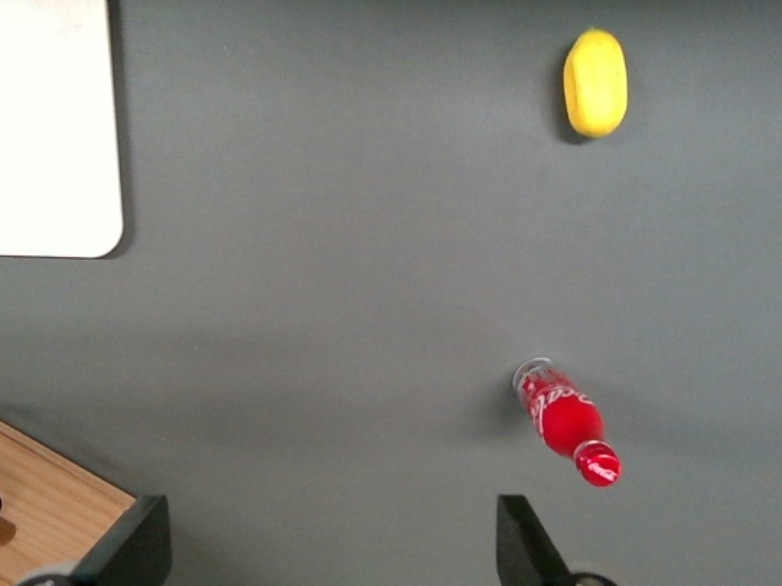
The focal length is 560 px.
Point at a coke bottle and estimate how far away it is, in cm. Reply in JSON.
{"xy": [567, 423], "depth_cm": 43.1}
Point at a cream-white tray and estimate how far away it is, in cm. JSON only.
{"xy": [2, 111], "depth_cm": 52.0}
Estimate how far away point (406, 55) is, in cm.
50.0
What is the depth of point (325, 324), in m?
0.558
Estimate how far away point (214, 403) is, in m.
0.581
